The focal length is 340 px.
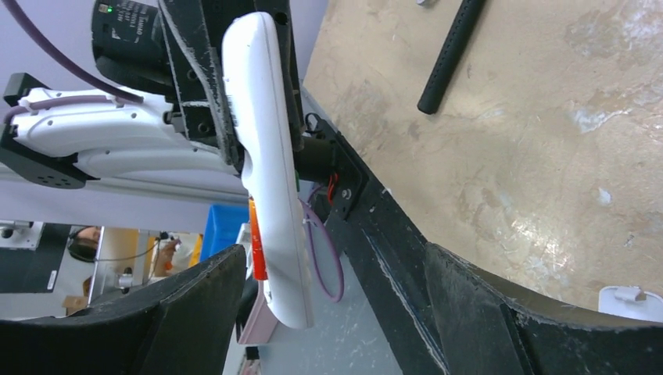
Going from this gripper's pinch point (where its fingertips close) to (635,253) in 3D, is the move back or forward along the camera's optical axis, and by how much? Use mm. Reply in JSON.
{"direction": "forward", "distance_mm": 21}

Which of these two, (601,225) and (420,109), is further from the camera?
(420,109)

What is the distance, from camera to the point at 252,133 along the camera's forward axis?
133 millimetres

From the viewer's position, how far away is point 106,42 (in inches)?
9.50

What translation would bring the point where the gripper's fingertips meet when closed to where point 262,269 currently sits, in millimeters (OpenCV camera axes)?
(-34, 10, 13)

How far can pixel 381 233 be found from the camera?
373 millimetres

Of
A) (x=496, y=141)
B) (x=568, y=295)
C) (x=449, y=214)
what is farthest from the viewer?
(x=449, y=214)

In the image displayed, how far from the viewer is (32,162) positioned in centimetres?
37.0

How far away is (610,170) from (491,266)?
96 mm

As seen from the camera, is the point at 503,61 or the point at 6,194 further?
the point at 6,194

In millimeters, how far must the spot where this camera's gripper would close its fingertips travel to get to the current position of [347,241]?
290

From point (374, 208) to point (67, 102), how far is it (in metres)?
0.346

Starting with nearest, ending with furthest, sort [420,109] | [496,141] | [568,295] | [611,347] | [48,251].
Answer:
[611,347]
[568,295]
[496,141]
[420,109]
[48,251]

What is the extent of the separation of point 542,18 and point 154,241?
3.885ft

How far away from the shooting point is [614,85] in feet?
0.613

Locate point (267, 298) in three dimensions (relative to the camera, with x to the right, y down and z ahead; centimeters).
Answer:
(-3.5, 5.2, 16.7)

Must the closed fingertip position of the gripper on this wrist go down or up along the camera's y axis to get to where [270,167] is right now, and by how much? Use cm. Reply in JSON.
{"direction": "up", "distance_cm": 3.6}

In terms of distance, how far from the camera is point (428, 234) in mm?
305

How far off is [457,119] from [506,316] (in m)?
0.245

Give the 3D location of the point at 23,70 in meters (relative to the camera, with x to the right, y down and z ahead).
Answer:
(-0.534, -0.206, 0.570)

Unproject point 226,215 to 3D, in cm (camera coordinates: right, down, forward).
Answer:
(-25.4, 5.2, 77.2)

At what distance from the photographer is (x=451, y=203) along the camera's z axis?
28.4 centimetres

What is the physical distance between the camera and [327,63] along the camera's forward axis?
0.579 metres

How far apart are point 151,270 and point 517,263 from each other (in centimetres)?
116.4

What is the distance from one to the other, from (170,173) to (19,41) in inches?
12.54

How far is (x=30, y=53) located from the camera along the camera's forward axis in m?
0.559

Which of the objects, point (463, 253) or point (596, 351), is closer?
point (596, 351)
